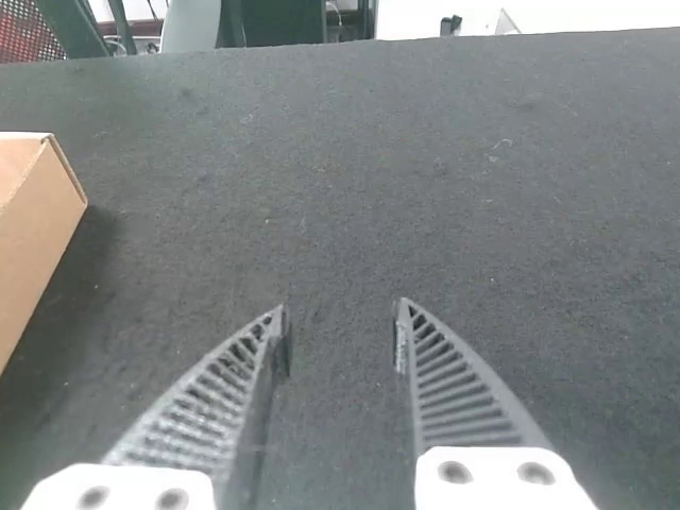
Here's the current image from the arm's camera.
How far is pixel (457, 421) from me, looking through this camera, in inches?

4 in.

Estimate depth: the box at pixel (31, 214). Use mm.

240 mm.

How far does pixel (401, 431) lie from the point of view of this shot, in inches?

8 in.

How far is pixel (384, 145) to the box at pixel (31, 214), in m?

0.21 m.

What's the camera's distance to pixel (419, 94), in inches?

15 in.

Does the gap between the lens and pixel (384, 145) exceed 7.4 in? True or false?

True.

